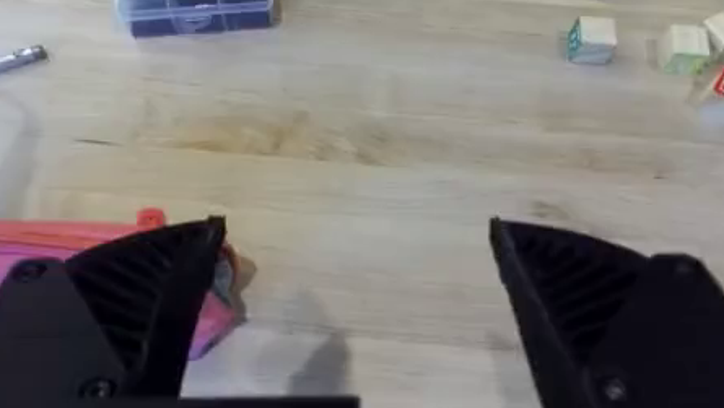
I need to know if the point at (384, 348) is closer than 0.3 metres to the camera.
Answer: Nope.
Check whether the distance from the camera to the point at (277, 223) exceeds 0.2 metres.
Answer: Yep.
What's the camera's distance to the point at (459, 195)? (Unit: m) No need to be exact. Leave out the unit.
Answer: 0.47
